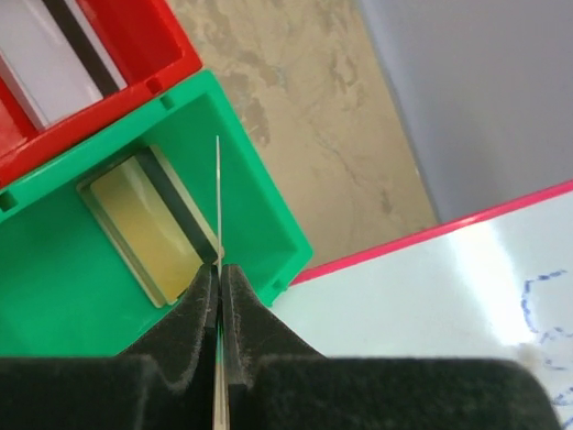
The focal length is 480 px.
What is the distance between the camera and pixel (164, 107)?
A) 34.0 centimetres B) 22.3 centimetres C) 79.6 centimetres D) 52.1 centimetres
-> B
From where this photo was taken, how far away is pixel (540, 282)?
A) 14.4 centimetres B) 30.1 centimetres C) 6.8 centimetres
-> B
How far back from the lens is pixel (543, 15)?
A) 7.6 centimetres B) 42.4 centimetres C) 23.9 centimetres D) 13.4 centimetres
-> B
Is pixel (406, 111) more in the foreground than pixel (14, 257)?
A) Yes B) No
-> B
